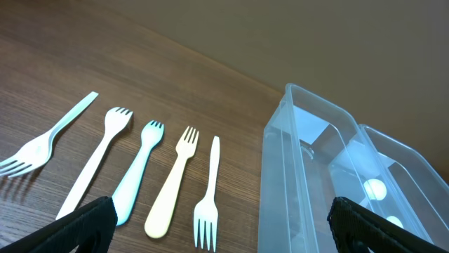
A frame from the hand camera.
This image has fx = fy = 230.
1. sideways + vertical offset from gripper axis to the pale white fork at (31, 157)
Left 18.3cm and down 4.8cm
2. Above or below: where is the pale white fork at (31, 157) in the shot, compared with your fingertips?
Above
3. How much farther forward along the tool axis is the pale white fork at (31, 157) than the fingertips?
Around 10.9cm
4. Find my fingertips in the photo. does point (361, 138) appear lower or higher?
Higher
